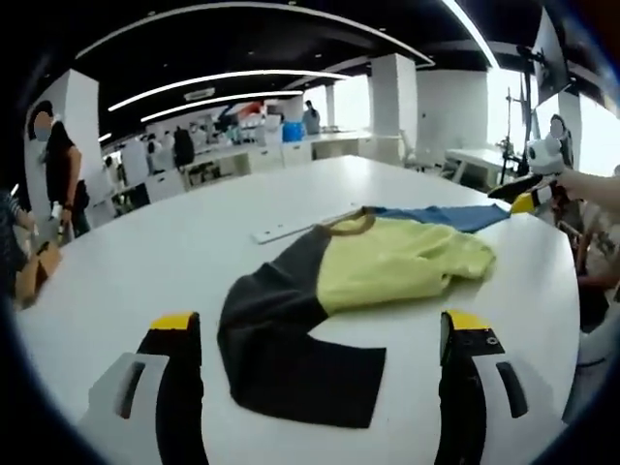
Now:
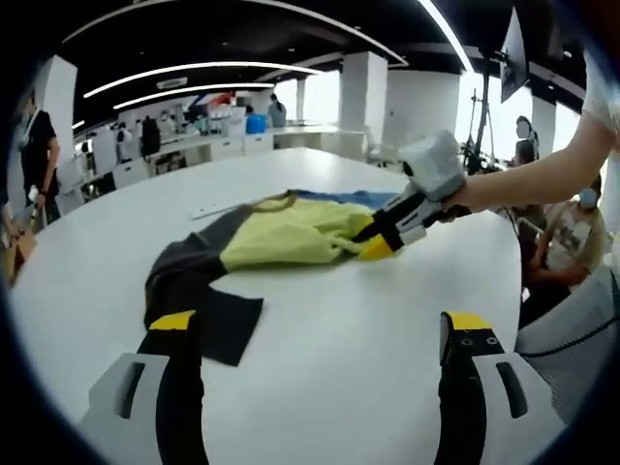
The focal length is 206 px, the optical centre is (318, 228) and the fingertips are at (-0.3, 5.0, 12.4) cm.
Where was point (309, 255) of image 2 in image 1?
[421, 290]
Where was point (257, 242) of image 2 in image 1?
[362, 279]
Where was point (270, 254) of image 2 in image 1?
[381, 292]
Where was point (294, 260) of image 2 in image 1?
[405, 296]
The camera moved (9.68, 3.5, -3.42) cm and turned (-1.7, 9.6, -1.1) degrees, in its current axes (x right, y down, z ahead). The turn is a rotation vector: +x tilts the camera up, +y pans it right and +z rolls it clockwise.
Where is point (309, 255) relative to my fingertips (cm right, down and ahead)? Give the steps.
Same point in image 1: (421, 290)
Lens distortion: too large to triangulate
Estimated depth ≈ 27.2 cm
Right of the camera = (x − centre x) × depth ÷ focal length = (309 − 318) × 27.2 ÷ 206 = -1.2 cm
Down from the camera = (y − centre y) × depth ÷ focal length = (255 − 228) × 27.2 ÷ 206 = 3.6 cm
Offset = (right, down, depth) − fingertips = (-1.2, 3.6, 27.2) − (-0.3, 5.0, 12.4) = (-0.9, -1.4, 14.8) cm
Between the fingers? no
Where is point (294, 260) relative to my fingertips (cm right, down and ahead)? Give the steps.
Same point in image 1: (405, 296)
Lens distortion: too large to triangulate
Estimated depth ≈ 27.0 cm
Right of the camera ≈ -3.3 cm
Down from the camera ≈ 4.1 cm
Offset = (right, down, depth) − fingertips = (-3.3, 4.1, 27.0) − (-0.3, 5.0, 12.4) = (-3.0, -0.9, 14.6) cm
Between the fingers? no
